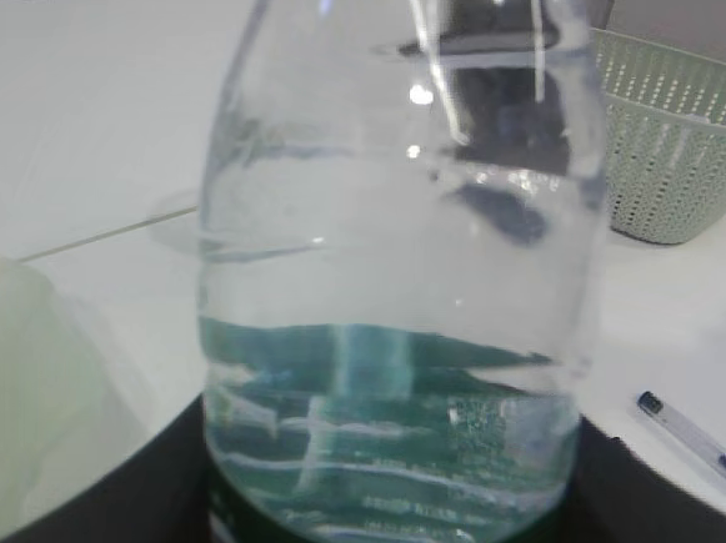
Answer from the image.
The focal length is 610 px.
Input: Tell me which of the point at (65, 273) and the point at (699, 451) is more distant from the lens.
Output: The point at (65, 273).
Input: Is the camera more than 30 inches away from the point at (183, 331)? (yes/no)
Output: No.
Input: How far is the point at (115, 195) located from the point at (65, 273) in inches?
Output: Approx. 3 inches.
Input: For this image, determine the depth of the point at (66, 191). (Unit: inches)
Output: Approx. 16 inches.
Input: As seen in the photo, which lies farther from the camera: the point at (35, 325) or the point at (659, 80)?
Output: The point at (659, 80).
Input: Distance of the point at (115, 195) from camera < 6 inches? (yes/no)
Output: No.
